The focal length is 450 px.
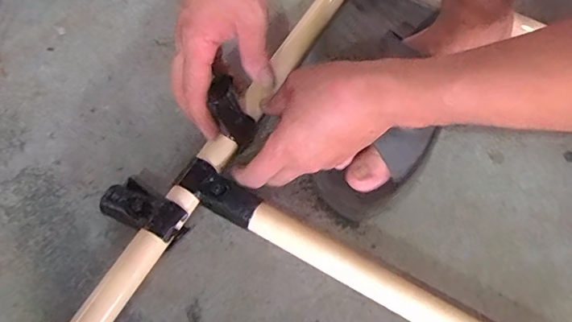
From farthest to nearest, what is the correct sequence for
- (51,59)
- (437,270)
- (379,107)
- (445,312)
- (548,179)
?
(51,59) → (548,179) → (437,270) → (445,312) → (379,107)

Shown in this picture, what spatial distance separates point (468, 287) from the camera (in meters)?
0.403

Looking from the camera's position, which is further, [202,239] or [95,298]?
[202,239]

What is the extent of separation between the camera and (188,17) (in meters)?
0.360

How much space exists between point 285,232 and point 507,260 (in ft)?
0.687

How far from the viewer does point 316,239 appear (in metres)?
0.390

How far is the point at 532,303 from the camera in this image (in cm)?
39.9

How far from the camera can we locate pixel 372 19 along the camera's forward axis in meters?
0.546

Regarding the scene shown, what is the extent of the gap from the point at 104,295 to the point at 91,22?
334mm

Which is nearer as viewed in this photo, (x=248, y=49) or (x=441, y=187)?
(x=248, y=49)

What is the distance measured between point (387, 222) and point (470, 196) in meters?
0.089

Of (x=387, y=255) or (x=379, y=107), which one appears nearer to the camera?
(x=379, y=107)

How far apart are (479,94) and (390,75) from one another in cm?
6.4

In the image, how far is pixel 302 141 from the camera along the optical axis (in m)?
0.359

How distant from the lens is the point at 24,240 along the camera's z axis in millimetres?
416

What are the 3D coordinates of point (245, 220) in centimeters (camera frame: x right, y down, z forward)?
(-3.6, 5.2, 39.3)

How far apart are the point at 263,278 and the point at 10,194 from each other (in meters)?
0.260

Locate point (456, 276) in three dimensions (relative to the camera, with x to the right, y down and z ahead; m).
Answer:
(0.155, 0.105, 0.409)

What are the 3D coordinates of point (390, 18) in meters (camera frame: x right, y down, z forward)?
(0.127, -0.173, 0.547)

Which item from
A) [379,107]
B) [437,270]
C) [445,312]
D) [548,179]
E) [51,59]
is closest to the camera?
[379,107]

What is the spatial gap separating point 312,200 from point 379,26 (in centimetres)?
24.2

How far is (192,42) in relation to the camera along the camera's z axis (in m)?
0.360

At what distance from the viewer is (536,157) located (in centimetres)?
46.5
